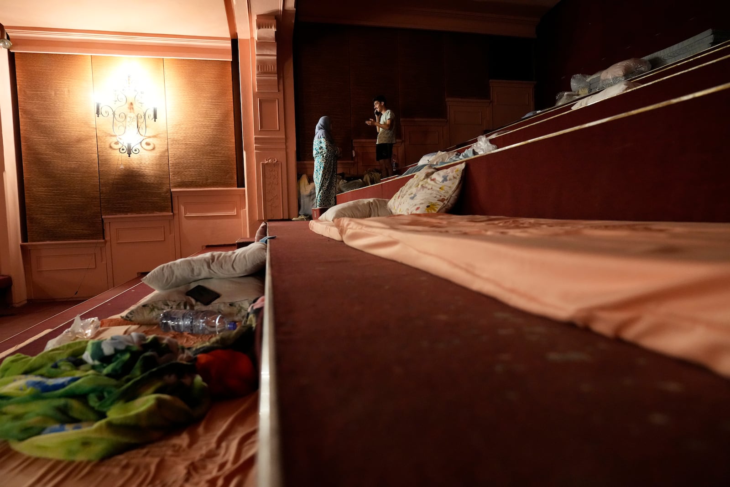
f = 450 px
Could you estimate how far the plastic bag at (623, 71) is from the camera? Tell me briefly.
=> It's about 353 cm away.
